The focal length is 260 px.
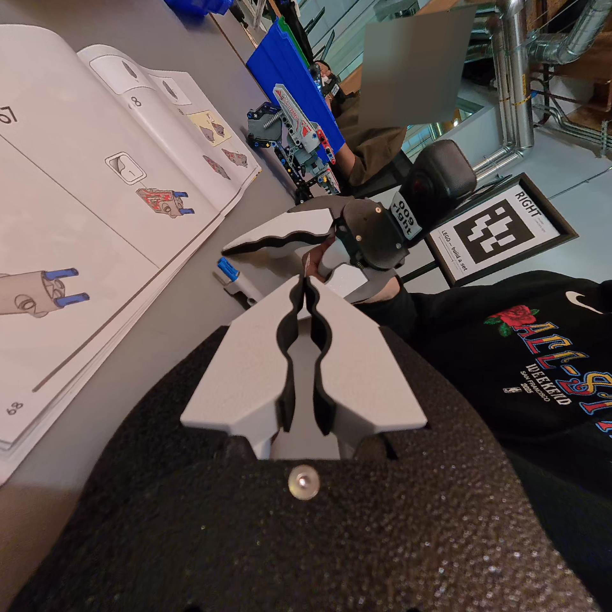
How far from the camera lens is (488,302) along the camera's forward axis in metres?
0.379

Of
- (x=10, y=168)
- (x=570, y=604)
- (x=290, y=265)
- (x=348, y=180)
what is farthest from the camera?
(x=348, y=180)

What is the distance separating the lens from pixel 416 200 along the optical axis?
0.205 m

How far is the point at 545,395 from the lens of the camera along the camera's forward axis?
10.50 inches

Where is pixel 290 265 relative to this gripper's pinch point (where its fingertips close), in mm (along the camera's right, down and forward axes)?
(-18, -34, 156)

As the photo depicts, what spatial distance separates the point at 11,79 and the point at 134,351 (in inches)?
5.43

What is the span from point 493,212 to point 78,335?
99.2cm

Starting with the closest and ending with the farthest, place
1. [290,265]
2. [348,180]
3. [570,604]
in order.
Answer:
[570,604]
[290,265]
[348,180]

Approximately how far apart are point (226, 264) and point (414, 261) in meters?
3.500

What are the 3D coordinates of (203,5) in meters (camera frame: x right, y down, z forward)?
(-0.152, -0.445, 0.380)

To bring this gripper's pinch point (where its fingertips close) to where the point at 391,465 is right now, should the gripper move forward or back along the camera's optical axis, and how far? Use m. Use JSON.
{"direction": "back", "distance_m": 0.100}

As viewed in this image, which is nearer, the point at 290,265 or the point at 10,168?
the point at 10,168

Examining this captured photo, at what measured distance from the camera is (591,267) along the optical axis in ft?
7.446

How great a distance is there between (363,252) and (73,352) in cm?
20.2

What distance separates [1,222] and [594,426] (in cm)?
42.3

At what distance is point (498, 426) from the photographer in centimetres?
27.7

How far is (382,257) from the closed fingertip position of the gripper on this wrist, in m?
0.111

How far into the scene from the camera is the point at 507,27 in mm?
2449

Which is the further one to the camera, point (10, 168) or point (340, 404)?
point (10, 168)

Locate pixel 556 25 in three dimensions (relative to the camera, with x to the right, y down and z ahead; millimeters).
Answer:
(2581, -2890, 2644)

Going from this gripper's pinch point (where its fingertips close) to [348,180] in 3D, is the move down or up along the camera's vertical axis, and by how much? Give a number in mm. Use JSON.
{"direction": "up", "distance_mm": 621}

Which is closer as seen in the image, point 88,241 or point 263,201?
point 88,241

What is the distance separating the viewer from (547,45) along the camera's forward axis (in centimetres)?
244.5

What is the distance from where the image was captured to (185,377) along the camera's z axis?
0.251 ft

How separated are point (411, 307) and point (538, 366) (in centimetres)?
17.5

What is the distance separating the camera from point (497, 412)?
282mm

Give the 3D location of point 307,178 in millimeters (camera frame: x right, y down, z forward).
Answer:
(3, -307, 617)
